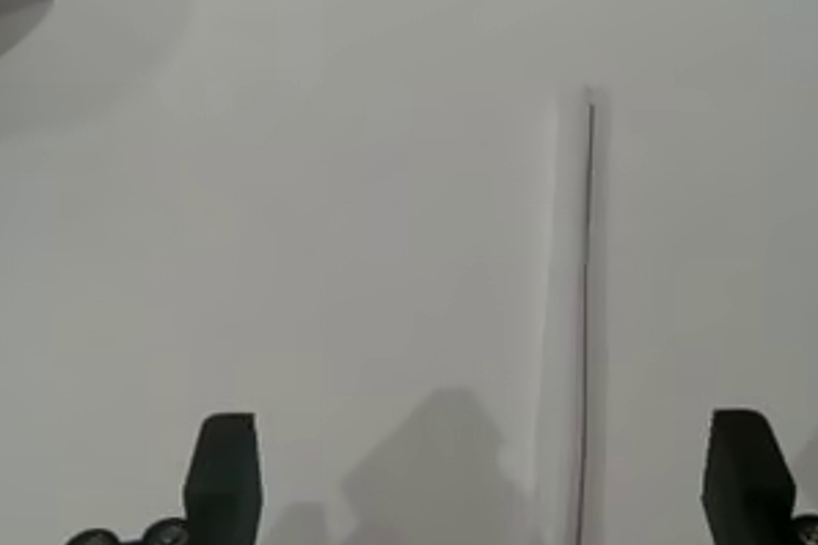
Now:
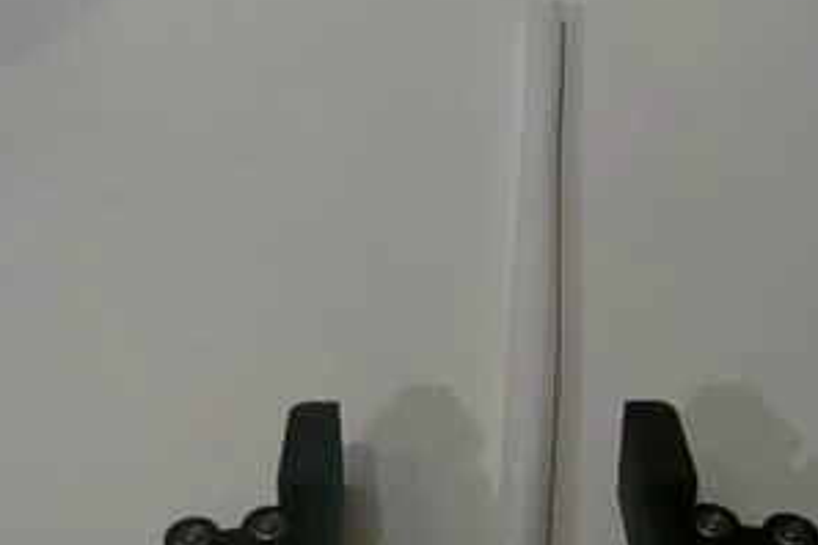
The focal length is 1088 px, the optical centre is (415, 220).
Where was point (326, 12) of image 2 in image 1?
[365, 84]
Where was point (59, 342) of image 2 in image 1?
[109, 398]
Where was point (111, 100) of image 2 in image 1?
[160, 163]
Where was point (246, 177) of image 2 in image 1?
[287, 243]
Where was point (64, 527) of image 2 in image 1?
out of view
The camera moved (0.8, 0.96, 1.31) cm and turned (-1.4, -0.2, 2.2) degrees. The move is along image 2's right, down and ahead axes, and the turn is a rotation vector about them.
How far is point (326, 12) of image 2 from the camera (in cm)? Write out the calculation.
In image 1: (365, 84)
Lens distortion: small
Without the rotation = (365, 84) rotated by (1.4, 0.2, -2.2) degrees = (363, 59)
Shift in y = 59 - 12 = 47 px
Pixels from centre = 59 - 220 = -161 px
Depth = (focal length × move down - pixels from centre × move ahead) / shift = (1088 × 0.96 - (-161) × 1.31) / 47 = (1044.48 - (-210.91)) / 47 = 1255.39 / 47 = 26.7 cm
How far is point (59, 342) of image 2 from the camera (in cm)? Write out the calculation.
In image 1: (109, 398)
Lens distortion: small
Without the rotation = (109, 398) rotated by (1.4, 0.2, -2.2) degrees = (121, 382)
Shift in x = 121 - 59 = 62 px
Pixels from centre = 121 - 415 = -294 px
Depth = (focal length × move right - pixels from centre × move ahead) / shift = (1088 × 0.8 - (-294) × 1.31) / 62 = (870.4 - (-385.14)) / 62 = 1255.54 / 62 = 20.3 cm
